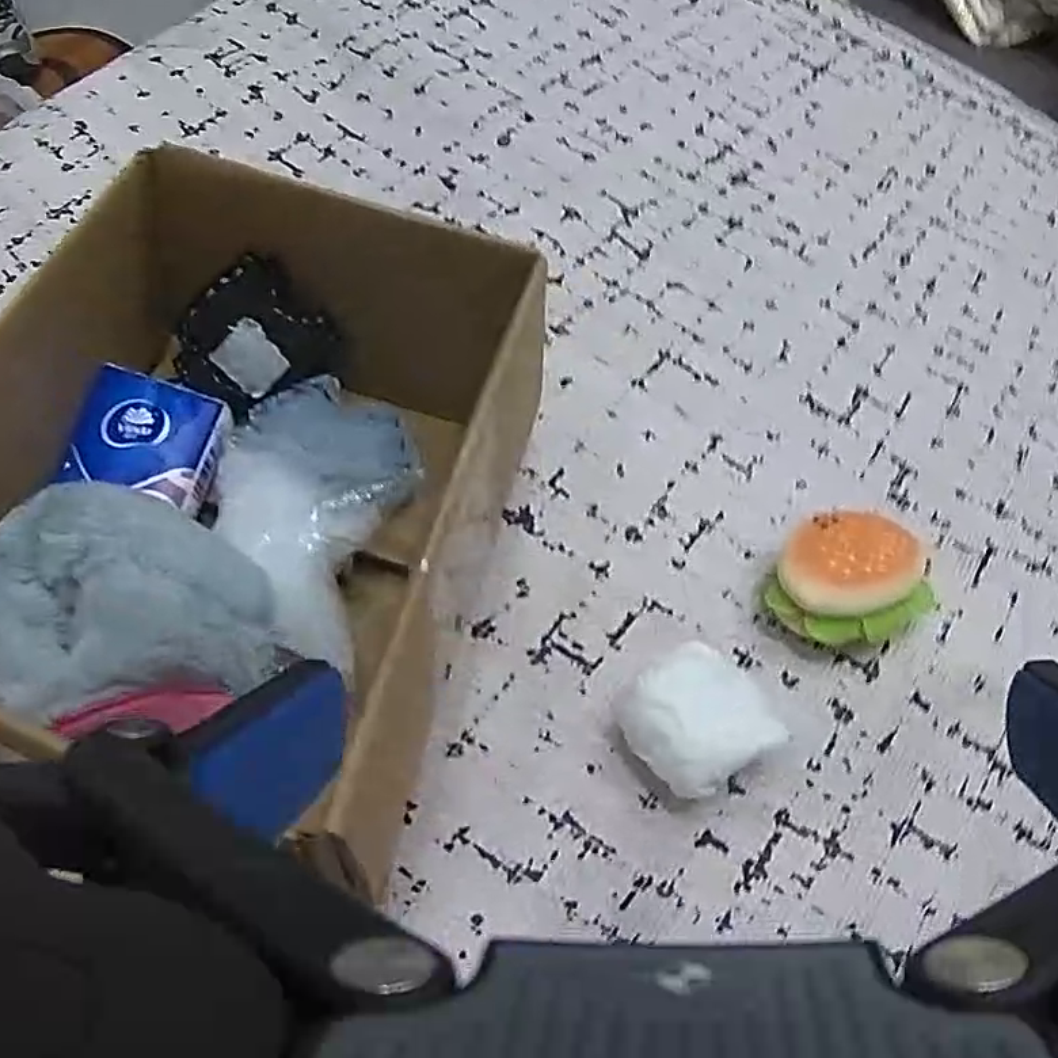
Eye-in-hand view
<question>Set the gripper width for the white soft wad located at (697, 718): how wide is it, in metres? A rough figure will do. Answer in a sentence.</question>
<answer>Width-wise, the white soft wad located at (697, 718) comes in at 0.04 metres.</answer>
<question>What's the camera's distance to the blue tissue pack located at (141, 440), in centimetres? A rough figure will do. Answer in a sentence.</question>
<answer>Measured from the camera, the blue tissue pack located at (141, 440) is 30 centimetres away.</answer>
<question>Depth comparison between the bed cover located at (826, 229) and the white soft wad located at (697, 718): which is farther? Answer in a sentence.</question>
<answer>Between the bed cover located at (826, 229) and the white soft wad located at (697, 718), the greater distance from the camera belongs to the bed cover.</answer>
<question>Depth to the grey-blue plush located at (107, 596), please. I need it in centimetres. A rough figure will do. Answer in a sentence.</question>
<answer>From where the picture was taken, the grey-blue plush located at (107, 596) is about 23 centimetres away.</answer>
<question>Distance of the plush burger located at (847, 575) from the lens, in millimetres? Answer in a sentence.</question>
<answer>The range from the camera to the plush burger located at (847, 575) is 339 millimetres.</answer>
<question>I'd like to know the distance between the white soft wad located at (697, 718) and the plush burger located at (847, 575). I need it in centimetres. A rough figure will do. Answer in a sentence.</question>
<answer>The distance of the white soft wad located at (697, 718) from the plush burger located at (847, 575) is about 8 centimetres.</answer>
